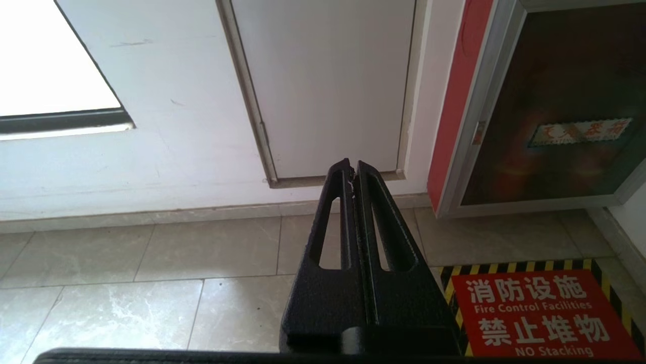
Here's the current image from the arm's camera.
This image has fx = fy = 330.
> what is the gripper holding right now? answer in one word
nothing
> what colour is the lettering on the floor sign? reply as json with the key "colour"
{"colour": "white"}
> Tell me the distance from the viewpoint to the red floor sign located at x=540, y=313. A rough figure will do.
4 ft.
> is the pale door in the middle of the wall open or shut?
the pale door is shut.
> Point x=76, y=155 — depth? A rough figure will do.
That's 4 ft.
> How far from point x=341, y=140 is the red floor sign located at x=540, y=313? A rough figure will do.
About 3 ft, straight-line.
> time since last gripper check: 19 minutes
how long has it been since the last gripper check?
19 minutes
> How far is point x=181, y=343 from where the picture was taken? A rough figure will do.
Roughly 4 ft from the viewpoint.
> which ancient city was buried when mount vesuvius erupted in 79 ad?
pompeii was buried by the eruption of vesuvius.
